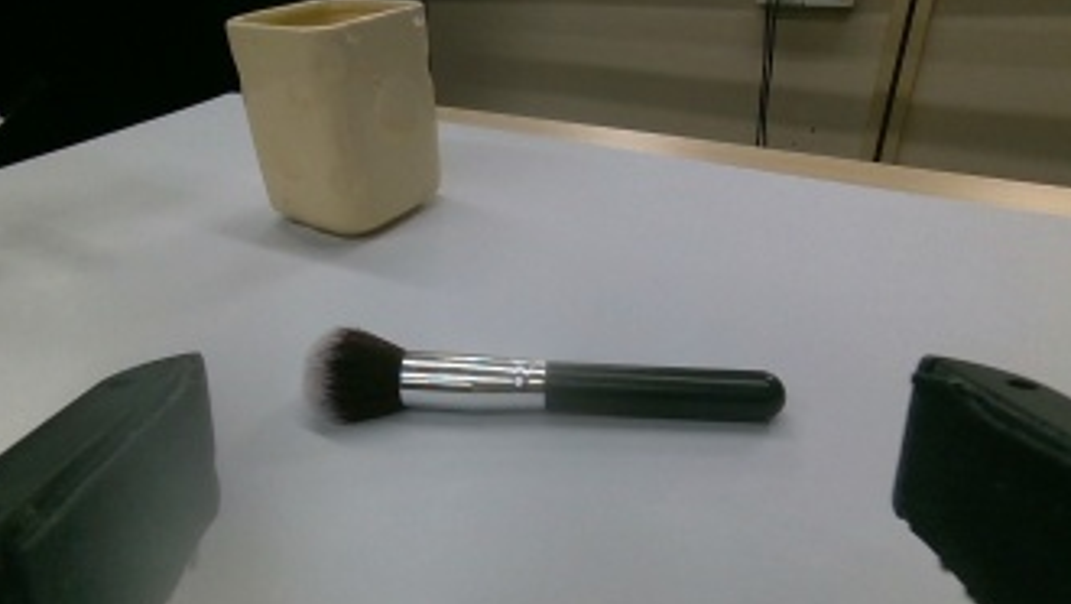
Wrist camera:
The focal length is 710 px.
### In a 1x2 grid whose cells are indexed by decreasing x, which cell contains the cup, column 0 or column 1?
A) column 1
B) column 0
A

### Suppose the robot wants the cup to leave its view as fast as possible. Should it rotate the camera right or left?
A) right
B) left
A

